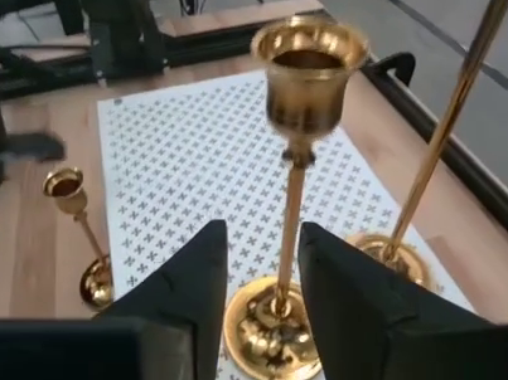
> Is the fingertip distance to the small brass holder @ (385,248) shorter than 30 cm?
yes
